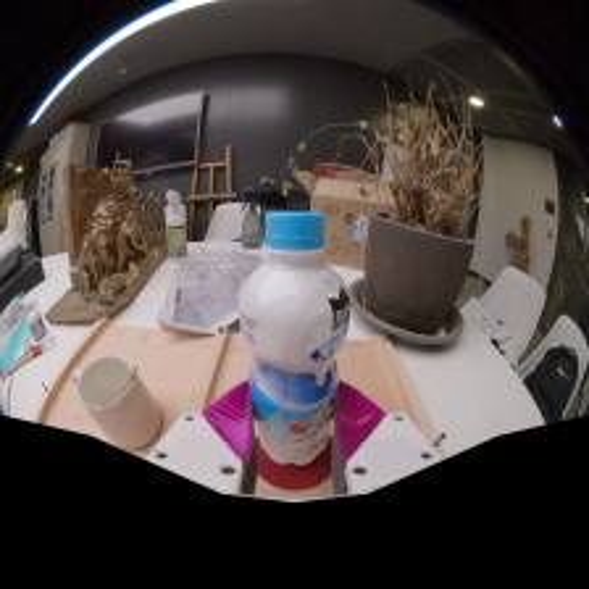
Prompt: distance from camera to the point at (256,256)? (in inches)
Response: The point at (256,256) sits about 28.0 inches away.

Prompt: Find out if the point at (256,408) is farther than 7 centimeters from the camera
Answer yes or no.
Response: Yes.

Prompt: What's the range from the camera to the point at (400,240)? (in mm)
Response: It's 333 millimeters away.

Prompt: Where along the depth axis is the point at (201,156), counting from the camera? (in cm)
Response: Approximately 186.3 centimeters.

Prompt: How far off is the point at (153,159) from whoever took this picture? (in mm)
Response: About 1705 millimeters.

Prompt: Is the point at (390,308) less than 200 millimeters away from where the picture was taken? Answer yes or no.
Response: No.

